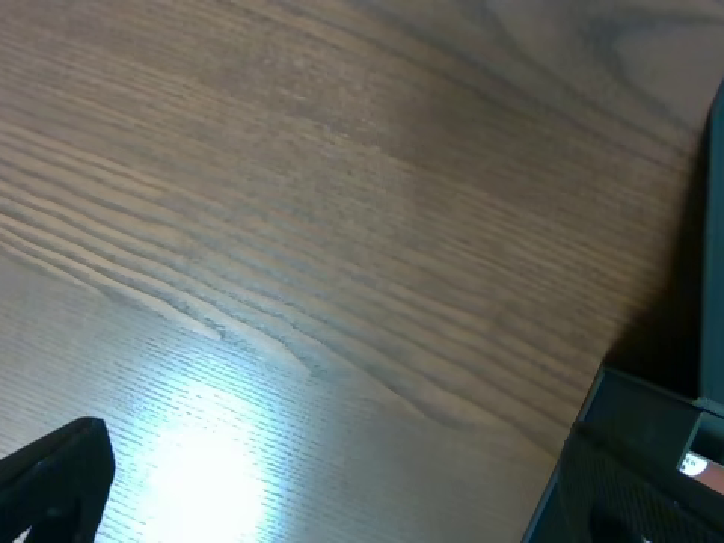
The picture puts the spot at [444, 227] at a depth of 30.0 cm.
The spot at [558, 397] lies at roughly 30.6 cm from the camera.
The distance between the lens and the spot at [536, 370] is 30.5 cm.
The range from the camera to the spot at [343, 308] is 30.0 cm.
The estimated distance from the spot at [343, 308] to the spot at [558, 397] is 14.2 cm.
